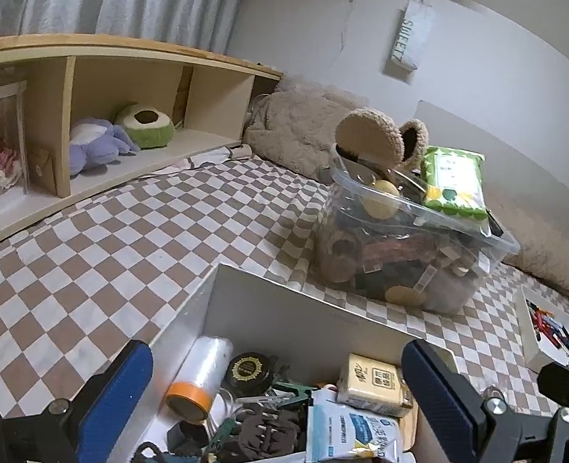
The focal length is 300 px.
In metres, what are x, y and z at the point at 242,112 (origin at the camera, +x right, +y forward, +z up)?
(-0.143, 0.977, 0.414)

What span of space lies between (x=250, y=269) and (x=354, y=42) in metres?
1.102

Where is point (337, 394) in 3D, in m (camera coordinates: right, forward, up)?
(0.053, 0.258, -0.158)

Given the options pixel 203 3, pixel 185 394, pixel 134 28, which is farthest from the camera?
pixel 203 3

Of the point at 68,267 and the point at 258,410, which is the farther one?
the point at 68,267

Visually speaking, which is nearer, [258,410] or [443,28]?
[258,410]

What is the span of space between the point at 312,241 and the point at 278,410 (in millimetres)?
403

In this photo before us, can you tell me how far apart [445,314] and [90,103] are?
3.216 ft

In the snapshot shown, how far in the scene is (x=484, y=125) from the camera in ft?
3.299

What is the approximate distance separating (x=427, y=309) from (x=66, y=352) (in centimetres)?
58.6

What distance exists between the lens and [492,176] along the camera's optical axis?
106.2 cm

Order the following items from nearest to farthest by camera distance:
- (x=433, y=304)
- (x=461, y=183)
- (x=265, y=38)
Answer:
1. (x=461, y=183)
2. (x=433, y=304)
3. (x=265, y=38)

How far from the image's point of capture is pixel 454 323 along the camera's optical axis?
1.650 feet

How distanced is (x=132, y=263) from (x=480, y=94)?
1346 mm

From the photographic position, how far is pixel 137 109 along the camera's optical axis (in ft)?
2.327

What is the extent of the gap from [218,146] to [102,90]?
1.333 ft

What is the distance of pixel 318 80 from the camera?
46.14 inches

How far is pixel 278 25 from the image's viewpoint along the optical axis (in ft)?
3.671

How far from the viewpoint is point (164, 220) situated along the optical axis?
0.511 m

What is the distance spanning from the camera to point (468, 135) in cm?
104.7

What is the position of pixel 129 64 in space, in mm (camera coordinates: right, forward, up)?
(-435, 679, 493)

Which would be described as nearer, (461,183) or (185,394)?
(185,394)

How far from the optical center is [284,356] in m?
0.298
